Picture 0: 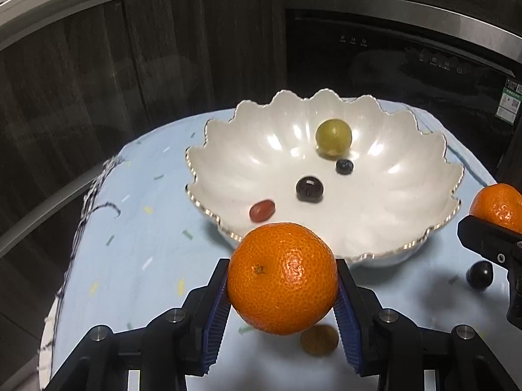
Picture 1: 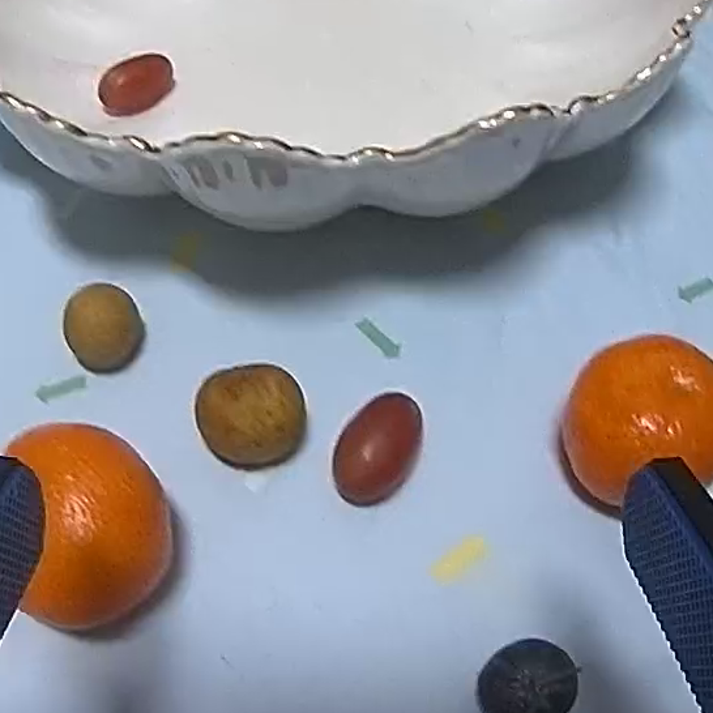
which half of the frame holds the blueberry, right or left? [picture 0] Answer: right
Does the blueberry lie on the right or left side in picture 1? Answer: right
